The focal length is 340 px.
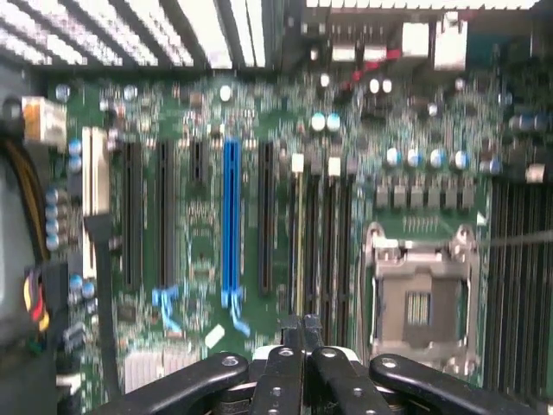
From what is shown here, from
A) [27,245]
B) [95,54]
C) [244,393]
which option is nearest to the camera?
[244,393]

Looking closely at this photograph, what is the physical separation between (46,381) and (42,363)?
0.035ft

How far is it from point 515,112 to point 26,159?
291mm

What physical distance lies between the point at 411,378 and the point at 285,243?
12.6 centimetres

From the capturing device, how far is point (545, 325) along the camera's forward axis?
0.693 ft

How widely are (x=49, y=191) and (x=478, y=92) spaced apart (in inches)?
10.65

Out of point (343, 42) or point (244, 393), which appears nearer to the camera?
point (244, 393)

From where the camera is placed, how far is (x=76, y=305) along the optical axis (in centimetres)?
21.4

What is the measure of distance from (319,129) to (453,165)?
0.279ft

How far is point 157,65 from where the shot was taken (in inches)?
7.75

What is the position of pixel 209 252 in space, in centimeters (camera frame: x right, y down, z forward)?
(-4.1, 2.5, 21.2)

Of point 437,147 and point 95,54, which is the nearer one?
point 95,54

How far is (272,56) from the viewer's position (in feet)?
0.606

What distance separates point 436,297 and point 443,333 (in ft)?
0.075

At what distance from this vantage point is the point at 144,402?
8.0cm

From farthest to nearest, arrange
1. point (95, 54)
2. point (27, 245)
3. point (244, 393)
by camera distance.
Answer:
point (27, 245)
point (95, 54)
point (244, 393)

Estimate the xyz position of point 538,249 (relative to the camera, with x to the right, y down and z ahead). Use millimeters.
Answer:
(164, 24, 210)

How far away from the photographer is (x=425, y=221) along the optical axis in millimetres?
210

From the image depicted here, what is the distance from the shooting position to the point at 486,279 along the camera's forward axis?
0.212 m

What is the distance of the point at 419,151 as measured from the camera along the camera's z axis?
0.209 meters

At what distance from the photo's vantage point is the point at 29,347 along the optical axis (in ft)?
0.605

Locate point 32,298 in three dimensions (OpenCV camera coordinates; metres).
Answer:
(-0.126, 0.045, 0.174)
